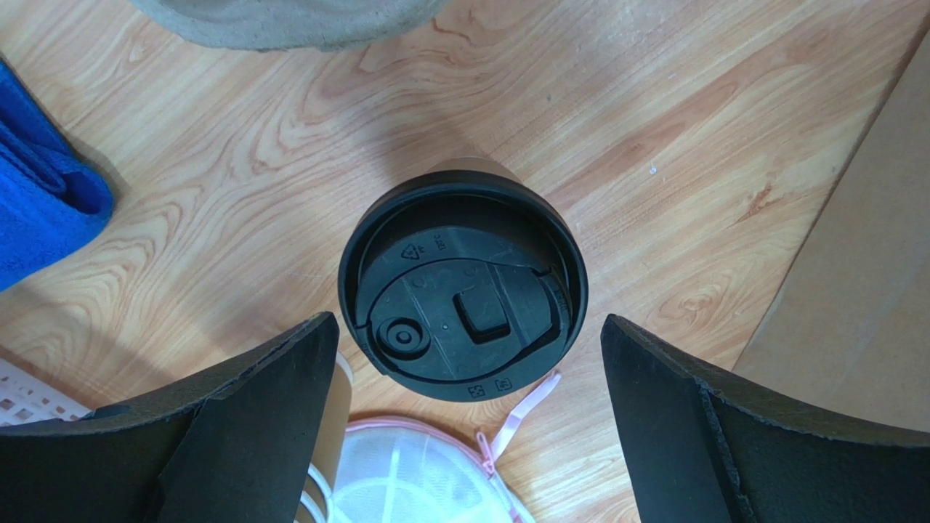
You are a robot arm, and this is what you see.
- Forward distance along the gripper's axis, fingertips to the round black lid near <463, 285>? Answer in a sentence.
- Along the gripper's pointing direction, the round black lid near <463, 285> lies ahead of the fingertips by 1.1 centimetres.
